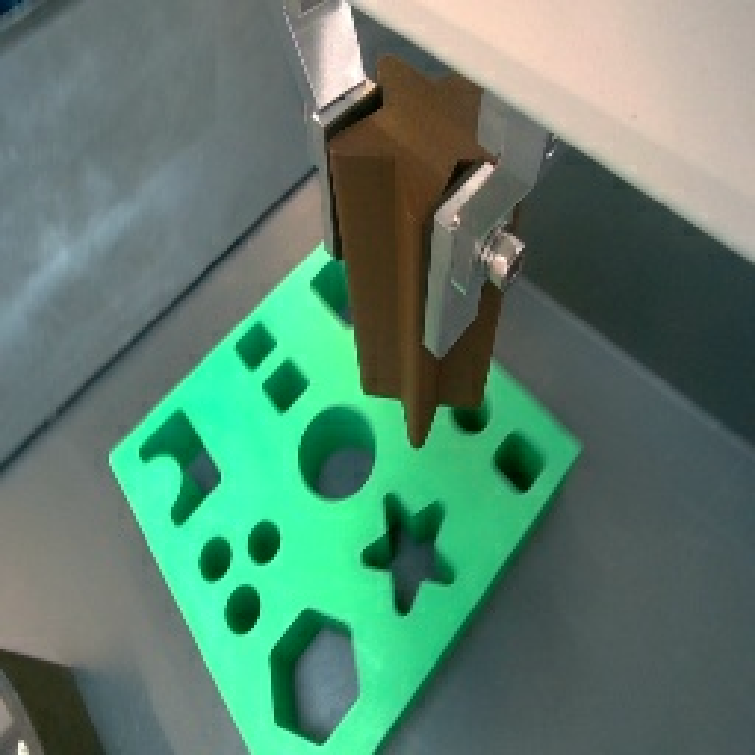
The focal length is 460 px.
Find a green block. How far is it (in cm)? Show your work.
Position in the image: (240, 499)
Edge pixels: (161, 405), (463, 621)
Size in the image = sqrt((463 - 161)^2 + (621 - 405)^2) = 371 px
Actual size ≈ 23.6 cm
Depth = focal length * actual size / size in the image = 460 * 23.6 / 371 = 29.3 cm
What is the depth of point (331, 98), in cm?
12.8
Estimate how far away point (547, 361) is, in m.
0.371
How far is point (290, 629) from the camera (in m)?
0.270
